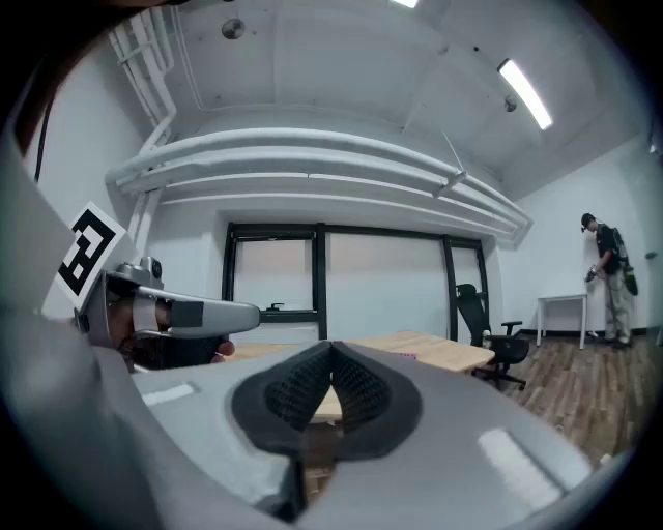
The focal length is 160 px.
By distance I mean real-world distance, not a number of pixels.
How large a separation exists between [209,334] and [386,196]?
167.8 cm

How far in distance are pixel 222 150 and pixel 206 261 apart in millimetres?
841

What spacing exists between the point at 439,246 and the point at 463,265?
54.7 cm

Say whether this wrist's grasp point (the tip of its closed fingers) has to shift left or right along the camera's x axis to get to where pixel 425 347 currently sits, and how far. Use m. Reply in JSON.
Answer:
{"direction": "right", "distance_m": 0.567}

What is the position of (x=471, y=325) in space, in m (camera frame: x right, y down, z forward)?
(1.388, 0.620, 1.203)

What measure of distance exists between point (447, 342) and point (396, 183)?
50.97 inches

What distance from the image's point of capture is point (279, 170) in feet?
3.361

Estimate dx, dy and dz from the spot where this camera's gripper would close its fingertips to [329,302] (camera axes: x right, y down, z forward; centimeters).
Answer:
(-2.3, 33.0, 139.7)

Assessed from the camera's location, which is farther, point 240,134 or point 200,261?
point 200,261

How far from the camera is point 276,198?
1241 millimetres

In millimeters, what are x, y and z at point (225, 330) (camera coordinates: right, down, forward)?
(-90, 56, 110)

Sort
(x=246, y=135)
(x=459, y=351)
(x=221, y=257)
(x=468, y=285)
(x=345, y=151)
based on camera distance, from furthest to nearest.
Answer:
1. (x=468, y=285)
2. (x=221, y=257)
3. (x=345, y=151)
4. (x=246, y=135)
5. (x=459, y=351)

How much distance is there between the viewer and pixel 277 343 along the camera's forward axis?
1.326m

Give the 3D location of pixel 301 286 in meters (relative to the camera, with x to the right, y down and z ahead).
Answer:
(-0.298, 0.217, 1.476)

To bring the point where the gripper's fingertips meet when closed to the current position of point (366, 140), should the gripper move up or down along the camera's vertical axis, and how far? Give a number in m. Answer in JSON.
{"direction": "up", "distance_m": 0.862}

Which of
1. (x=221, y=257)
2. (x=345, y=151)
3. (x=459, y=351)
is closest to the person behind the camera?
(x=459, y=351)

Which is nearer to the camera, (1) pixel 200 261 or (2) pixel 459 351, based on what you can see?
(2) pixel 459 351

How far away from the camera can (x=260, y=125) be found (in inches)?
51.19

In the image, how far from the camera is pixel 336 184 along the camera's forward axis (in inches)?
51.38

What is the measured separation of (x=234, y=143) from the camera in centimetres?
74.1

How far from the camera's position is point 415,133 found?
1.717 meters

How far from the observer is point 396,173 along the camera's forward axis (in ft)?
3.668

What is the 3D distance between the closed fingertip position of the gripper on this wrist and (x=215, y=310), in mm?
90

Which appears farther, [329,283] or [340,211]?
[329,283]

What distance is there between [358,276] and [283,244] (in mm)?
835

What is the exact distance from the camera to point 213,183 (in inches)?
42.64

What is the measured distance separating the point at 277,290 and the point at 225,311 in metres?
1.406
